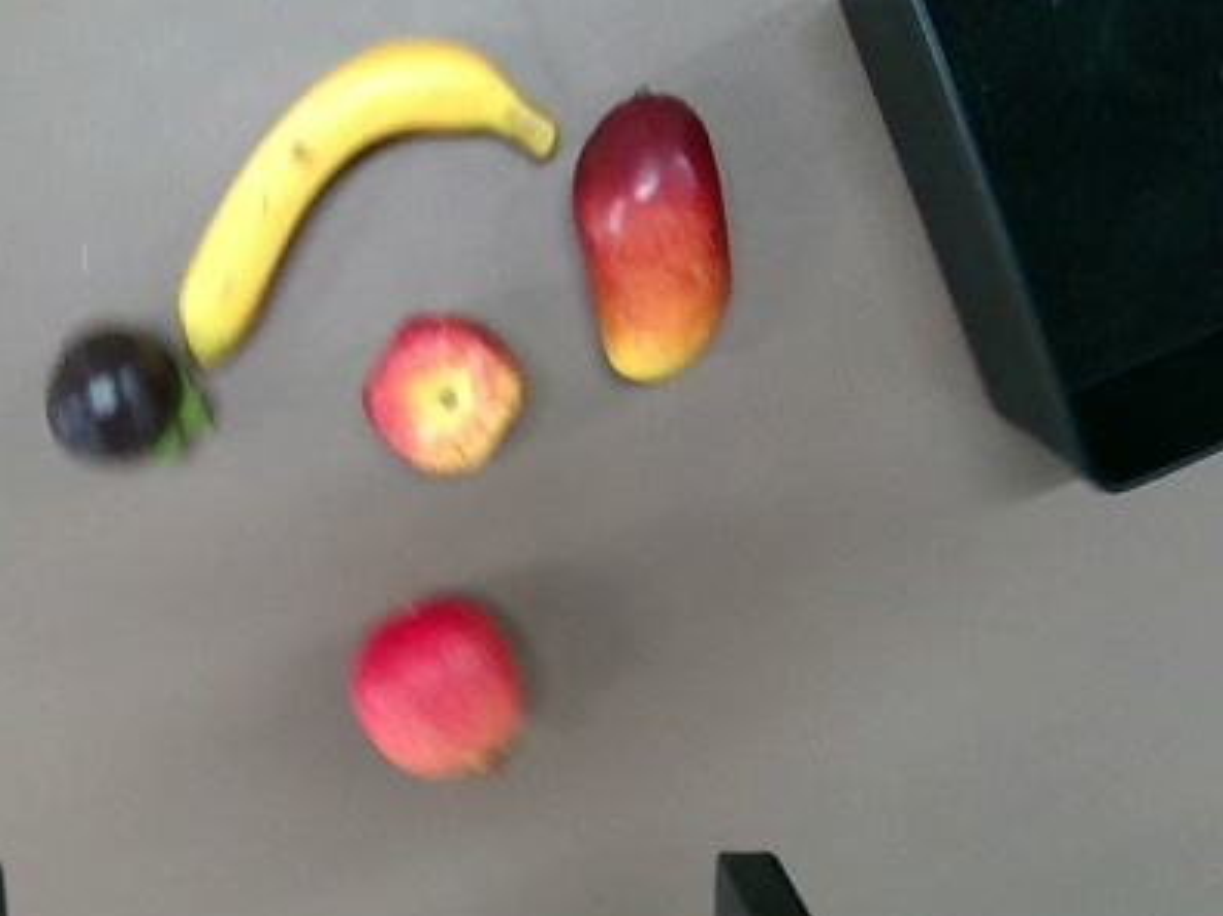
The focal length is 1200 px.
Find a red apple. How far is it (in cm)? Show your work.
Position in the image: (447, 385)
Edge pixels: (403, 454), (487, 328)
Size in the image = √((487 − 403)² + (454 − 328)²) = 151 px
Actual size ≈ 6.5 cm
Distance from the camera = focal length × actual size / size in the image = 1200 × 6.5 / 151 = 51.7 cm
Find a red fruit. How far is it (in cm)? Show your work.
Position in the image: (441, 694)
Edge pixels: (399, 611), (480, 772)
Size in the image = √((480 − 399)² + (772 − 611)²) = 180 px
Actual size ≈ 8.2 cm
Distance from the camera = focal length × actual size / size in the image = 1200 × 8.2 / 180 = 54.7 cm
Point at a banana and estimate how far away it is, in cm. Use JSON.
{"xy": [413, 85], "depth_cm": 49.9}
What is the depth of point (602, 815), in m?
0.608
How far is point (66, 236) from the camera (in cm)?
55.1
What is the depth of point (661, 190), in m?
0.492
